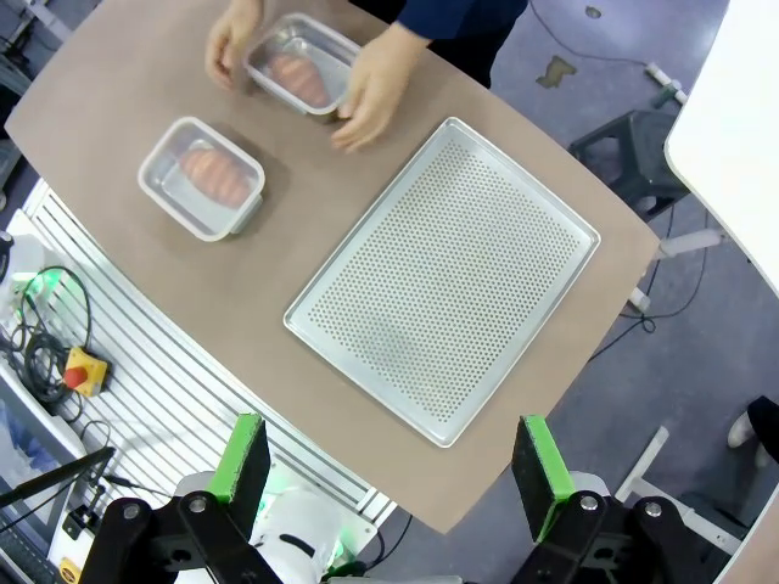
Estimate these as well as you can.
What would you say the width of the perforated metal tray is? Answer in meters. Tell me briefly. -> Something like 0.408 m.
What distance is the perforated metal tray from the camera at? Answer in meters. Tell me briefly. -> 0.634 m or so.
